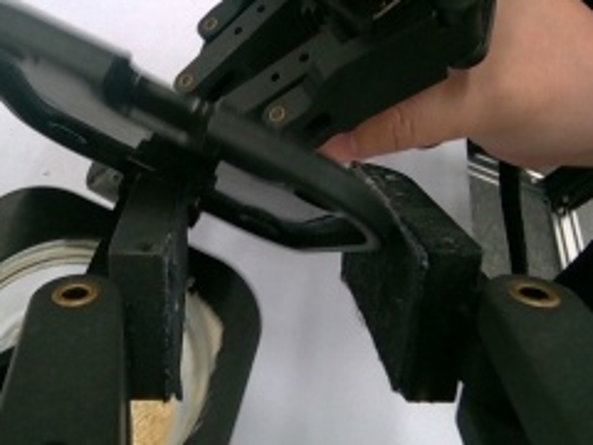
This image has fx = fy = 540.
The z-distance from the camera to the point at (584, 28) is 185 millimetres.
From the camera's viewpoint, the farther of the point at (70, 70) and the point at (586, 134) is the point at (586, 134).
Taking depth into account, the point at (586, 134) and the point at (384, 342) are 144 millimetres apart.
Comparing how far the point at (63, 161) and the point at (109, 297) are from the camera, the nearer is the point at (109, 297).
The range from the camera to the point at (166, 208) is 88 millimetres.
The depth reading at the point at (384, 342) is 95 millimetres.
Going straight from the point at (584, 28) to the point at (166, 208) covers 161 millimetres.
